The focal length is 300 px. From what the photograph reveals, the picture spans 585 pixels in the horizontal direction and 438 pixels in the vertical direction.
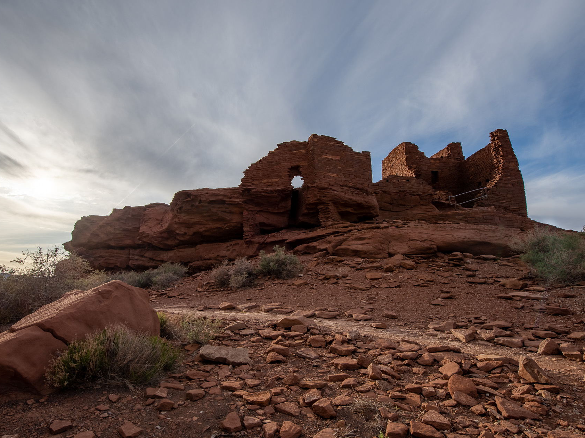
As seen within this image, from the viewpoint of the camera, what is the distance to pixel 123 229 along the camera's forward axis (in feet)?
58.7

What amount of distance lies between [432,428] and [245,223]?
12551 mm

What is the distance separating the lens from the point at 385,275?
8.78 meters

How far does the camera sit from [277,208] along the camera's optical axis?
1492 centimetres

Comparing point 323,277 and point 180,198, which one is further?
point 180,198

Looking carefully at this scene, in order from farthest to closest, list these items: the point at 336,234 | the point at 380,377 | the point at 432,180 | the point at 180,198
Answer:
1. the point at 432,180
2. the point at 180,198
3. the point at 336,234
4. the point at 380,377

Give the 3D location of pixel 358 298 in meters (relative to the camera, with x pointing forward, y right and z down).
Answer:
(7.26, 1.54, 1.91)

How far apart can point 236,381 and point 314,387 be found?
0.76 meters

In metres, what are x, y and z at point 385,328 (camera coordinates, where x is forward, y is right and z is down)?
(5.06, 1.51, 1.81)

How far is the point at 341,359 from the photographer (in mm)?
3425

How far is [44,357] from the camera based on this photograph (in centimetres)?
259

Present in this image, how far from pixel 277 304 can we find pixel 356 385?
4.14 metres

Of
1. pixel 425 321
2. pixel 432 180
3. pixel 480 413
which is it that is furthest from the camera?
pixel 432 180

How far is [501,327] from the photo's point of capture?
498cm

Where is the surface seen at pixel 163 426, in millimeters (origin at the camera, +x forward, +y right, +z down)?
(2158, -955, 1537)

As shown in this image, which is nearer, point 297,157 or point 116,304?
point 116,304

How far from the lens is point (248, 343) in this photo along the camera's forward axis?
4.08 meters

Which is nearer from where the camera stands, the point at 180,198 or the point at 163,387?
the point at 163,387

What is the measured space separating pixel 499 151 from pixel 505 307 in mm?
14385

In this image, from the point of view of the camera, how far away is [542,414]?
245 cm

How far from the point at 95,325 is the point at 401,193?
47.8 feet

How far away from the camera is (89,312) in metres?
3.14

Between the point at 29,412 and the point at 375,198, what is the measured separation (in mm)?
13860
